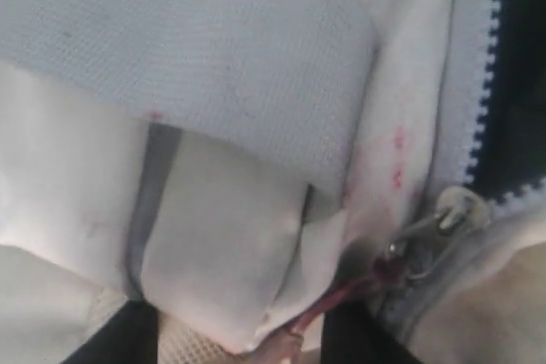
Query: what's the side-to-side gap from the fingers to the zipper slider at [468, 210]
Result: 4.4 centimetres to the right to line up with the zipper slider at [468, 210].
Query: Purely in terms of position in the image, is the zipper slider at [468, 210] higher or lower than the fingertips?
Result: In the image, the zipper slider at [468, 210] appears higher than the fingertips.
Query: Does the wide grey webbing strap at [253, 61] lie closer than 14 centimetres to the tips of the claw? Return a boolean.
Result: true
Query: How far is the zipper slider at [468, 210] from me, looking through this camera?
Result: 10.0 centimetres from the camera.
